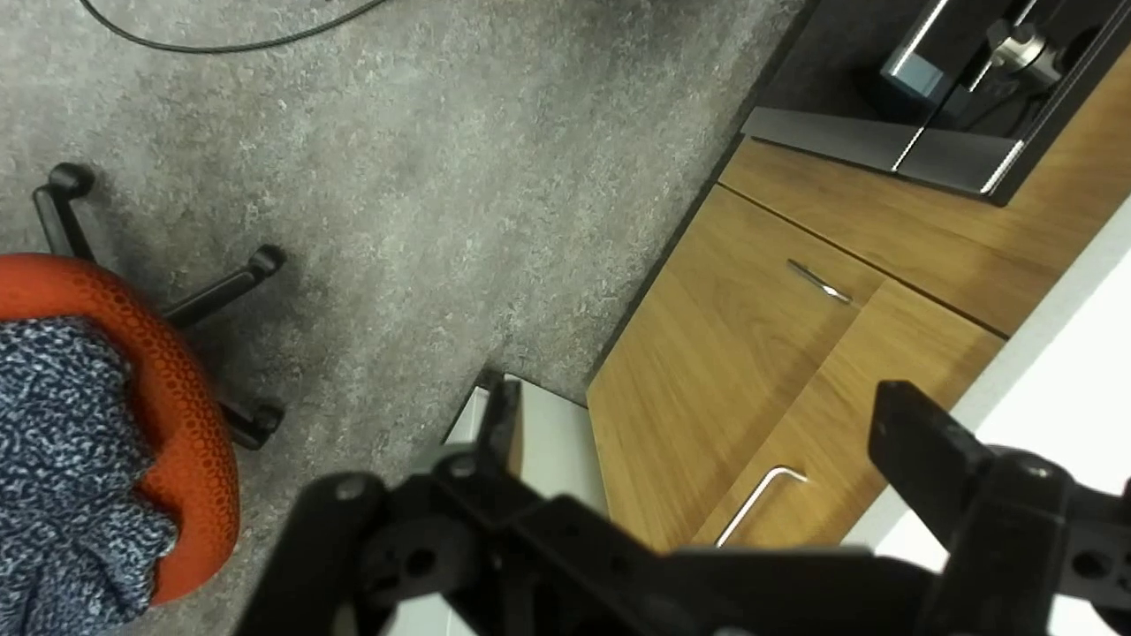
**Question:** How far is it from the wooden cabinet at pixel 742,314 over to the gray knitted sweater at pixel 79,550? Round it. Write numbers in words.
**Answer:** eighty-nine centimetres

